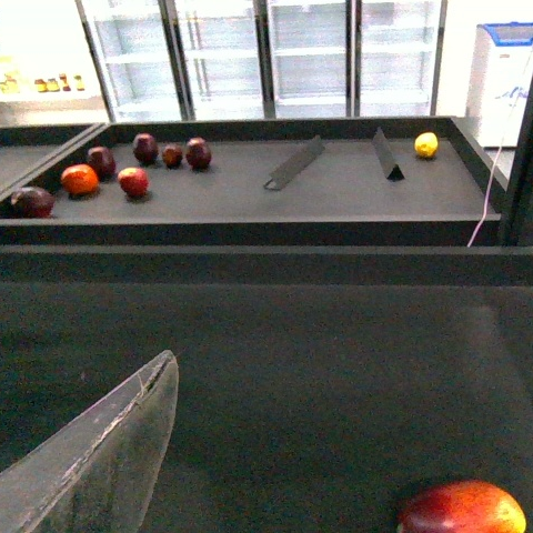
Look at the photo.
How far is it from the fingertips to the elongated red fruit at (463,512)? A rough figure will do. ~384 mm
